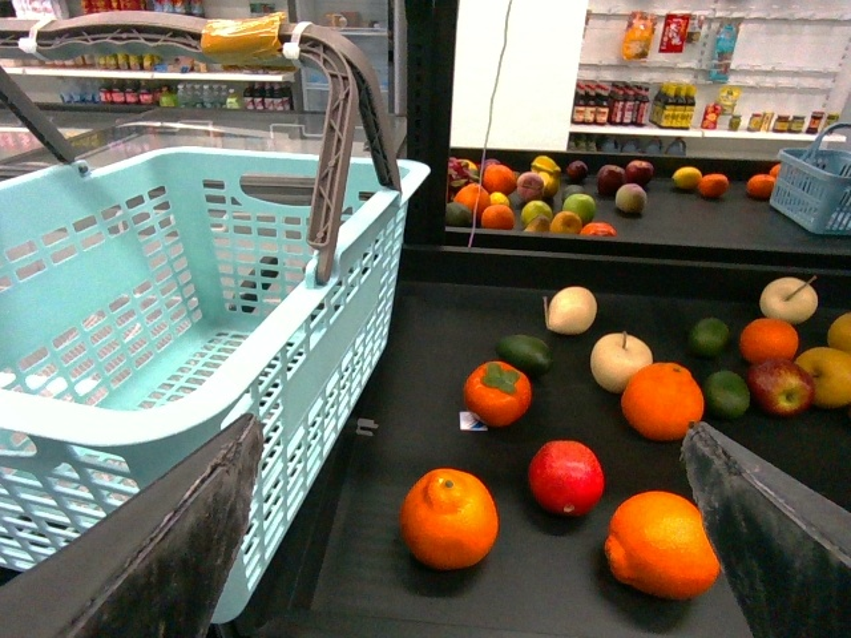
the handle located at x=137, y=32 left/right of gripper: left
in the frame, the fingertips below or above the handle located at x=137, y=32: below
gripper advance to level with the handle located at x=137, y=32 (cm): 24.6
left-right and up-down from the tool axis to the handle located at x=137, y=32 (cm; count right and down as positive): (-16.3, -6.4)
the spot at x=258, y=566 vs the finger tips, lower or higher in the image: lower
